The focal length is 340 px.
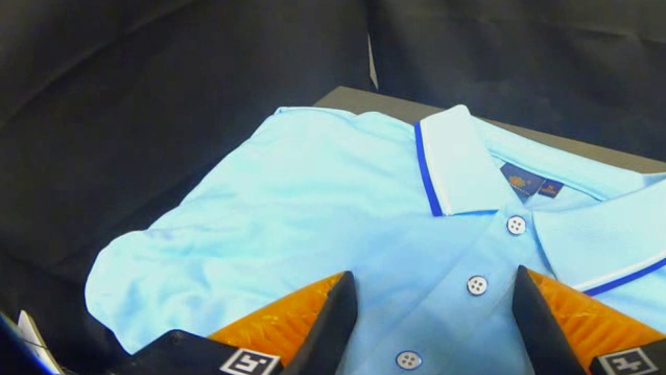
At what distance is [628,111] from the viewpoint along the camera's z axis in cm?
51.7

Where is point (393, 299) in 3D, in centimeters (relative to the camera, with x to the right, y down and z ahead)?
(2.3, 5.7, 14.3)

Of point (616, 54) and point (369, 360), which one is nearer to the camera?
point (369, 360)

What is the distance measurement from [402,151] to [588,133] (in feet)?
2.294

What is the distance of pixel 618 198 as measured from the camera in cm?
12.1

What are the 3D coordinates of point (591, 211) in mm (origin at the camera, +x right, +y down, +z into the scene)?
(118, 17, 126)

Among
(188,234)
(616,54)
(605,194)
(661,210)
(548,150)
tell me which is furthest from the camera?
(616,54)

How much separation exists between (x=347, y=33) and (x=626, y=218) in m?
0.679

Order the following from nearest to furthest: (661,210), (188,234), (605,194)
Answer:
(661,210), (605,194), (188,234)

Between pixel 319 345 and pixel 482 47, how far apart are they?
2.450 feet

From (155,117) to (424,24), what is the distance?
1.945 ft

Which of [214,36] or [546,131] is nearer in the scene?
[214,36]

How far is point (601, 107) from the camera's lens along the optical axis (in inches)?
22.19

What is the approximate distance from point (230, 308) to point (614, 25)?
30.39 inches

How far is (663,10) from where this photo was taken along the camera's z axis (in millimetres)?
321

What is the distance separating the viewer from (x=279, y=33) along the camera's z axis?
577mm

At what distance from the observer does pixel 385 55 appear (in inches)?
29.78

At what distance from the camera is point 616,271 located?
0.107m

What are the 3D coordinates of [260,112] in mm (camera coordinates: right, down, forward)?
(-150, -162, 655)

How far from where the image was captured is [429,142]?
203mm

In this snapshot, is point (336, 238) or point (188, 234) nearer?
point (336, 238)

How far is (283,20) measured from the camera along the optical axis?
1.848ft

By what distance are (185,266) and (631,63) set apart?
79.9cm
